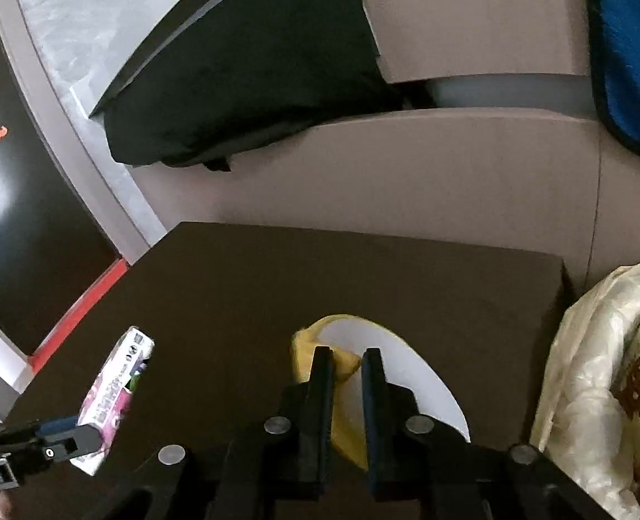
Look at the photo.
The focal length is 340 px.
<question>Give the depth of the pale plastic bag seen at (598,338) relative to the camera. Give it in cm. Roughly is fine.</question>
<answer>The depth is 14cm.</answer>
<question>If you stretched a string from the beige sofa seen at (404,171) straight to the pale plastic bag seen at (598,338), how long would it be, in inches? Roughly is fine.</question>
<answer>8in or so.</answer>
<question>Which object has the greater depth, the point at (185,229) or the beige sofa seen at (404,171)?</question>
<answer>It would be the point at (185,229).</answer>
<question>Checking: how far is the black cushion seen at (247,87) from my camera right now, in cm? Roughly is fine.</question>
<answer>Depth: 30cm.</answer>
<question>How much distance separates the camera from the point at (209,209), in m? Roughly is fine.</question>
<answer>Roughly 0.60m.</answer>
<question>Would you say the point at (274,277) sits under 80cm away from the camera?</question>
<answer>Yes.</answer>
